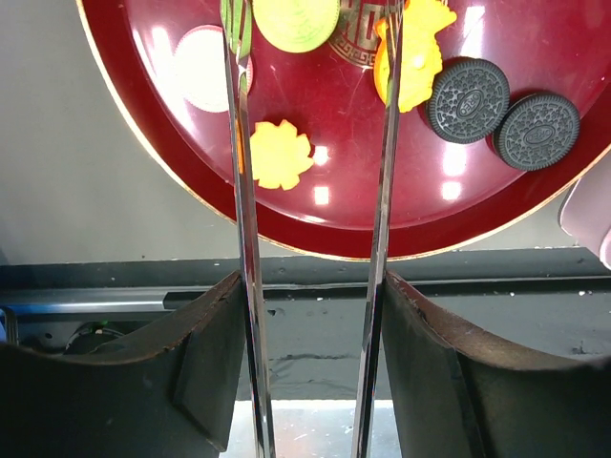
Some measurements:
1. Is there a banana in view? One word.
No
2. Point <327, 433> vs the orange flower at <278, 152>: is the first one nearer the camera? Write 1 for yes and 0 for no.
0
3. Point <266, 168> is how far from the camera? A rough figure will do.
9in
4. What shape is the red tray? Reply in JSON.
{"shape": "round"}
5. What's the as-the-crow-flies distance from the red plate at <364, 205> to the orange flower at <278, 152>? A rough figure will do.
3in
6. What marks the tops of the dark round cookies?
They have an embossed pattern with an oval in the middle and ridges around the edge.
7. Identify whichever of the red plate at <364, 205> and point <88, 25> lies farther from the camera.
the red plate at <364, 205>
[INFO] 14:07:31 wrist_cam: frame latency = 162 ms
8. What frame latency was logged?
The logged frame latency was 162 ms.
